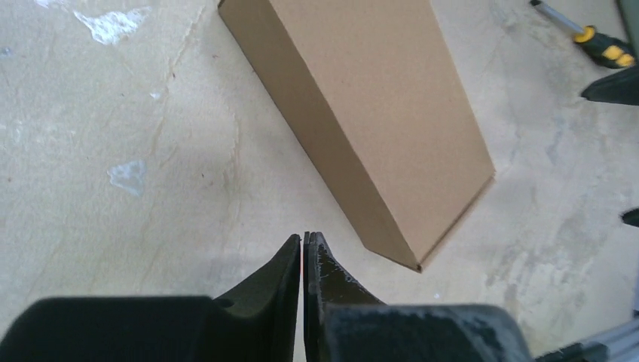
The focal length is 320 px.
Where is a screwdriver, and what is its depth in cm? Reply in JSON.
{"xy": [606, 49], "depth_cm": 37.4}
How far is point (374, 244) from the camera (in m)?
0.220
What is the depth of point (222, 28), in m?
0.173
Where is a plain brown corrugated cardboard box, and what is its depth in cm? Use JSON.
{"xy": [349, 56], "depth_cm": 15.5}
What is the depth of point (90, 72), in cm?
14.5
